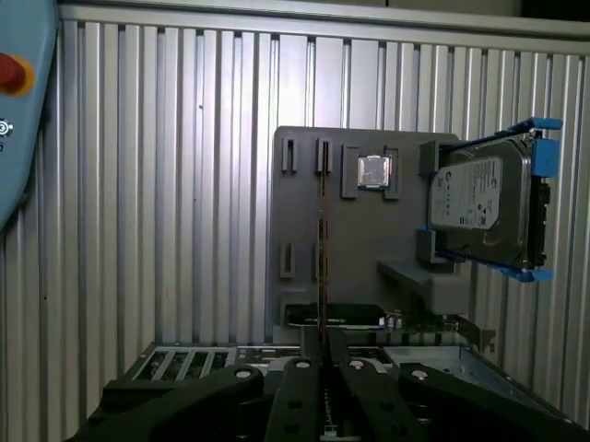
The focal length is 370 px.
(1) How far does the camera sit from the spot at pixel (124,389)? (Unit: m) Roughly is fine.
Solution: The spot at pixel (124,389) is at a depth of 0.26 metres.
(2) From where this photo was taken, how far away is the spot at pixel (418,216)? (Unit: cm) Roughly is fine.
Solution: The spot at pixel (418,216) appears at a camera distance of 40 centimetres.
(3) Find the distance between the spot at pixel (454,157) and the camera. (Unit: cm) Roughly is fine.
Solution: The camera is separated from the spot at pixel (454,157) by 34 centimetres.
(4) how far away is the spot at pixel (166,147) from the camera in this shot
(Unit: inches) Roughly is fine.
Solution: The spot at pixel (166,147) has a depth from the camera of 15 inches.
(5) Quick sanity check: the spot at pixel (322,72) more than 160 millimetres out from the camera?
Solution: Yep.
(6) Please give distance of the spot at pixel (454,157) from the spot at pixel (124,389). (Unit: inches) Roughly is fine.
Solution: In the real scene, the spot at pixel (454,157) and the spot at pixel (124,389) are separated by 13 inches, point to point.
